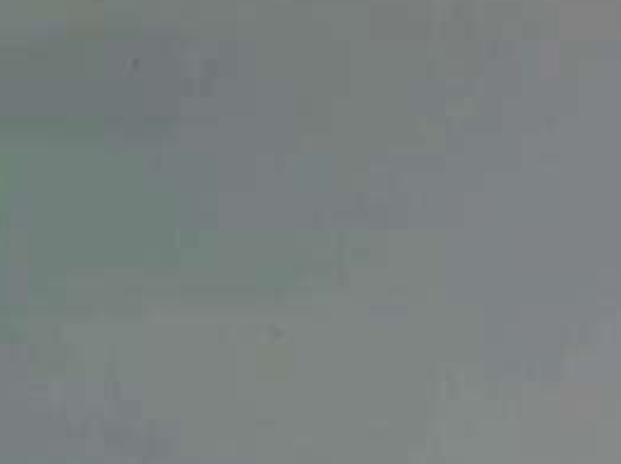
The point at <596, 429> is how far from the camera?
Somewhere near 19.8 in.
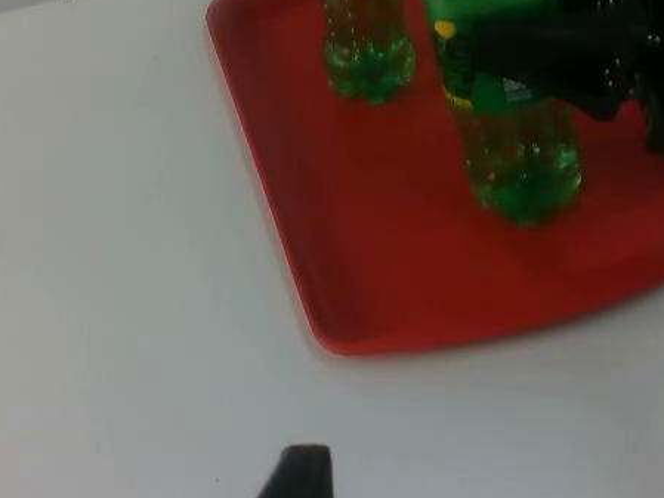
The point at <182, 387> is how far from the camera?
Somewhere near 18.7 in.
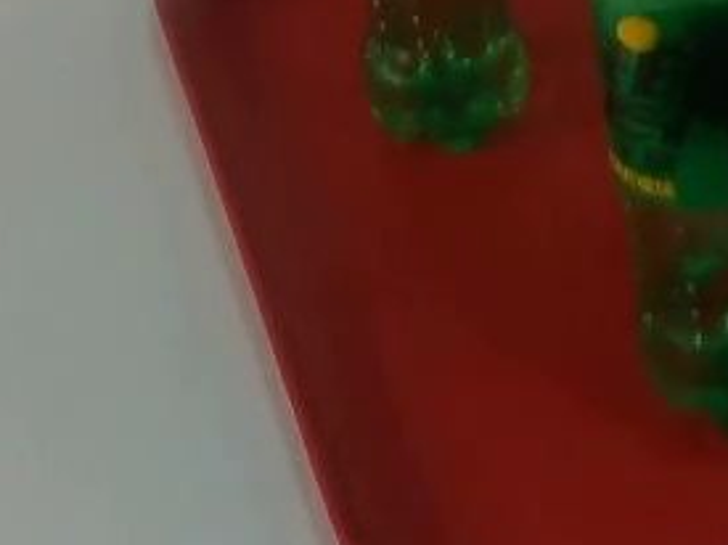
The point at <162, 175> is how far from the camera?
Somewhere near 24.3 in.
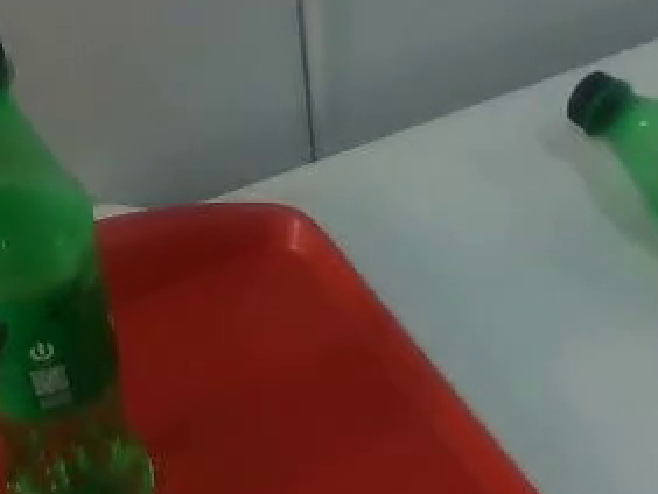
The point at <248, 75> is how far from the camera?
Somewhere near 29.3 in.
